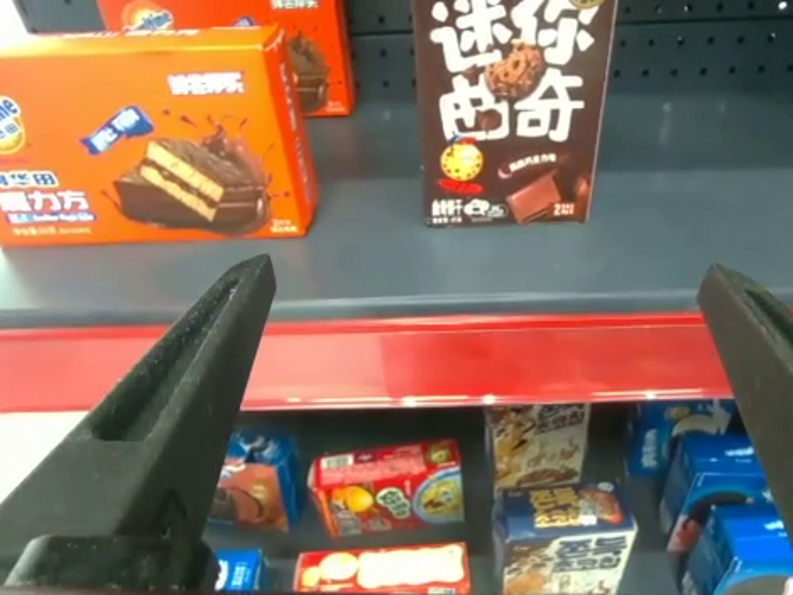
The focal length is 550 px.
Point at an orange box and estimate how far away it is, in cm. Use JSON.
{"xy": [139, 144], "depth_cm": 27.0}
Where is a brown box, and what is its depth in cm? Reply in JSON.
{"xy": [514, 110], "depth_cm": 26.4}
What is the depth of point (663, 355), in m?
0.250
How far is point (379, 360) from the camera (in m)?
0.253
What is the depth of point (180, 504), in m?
0.079
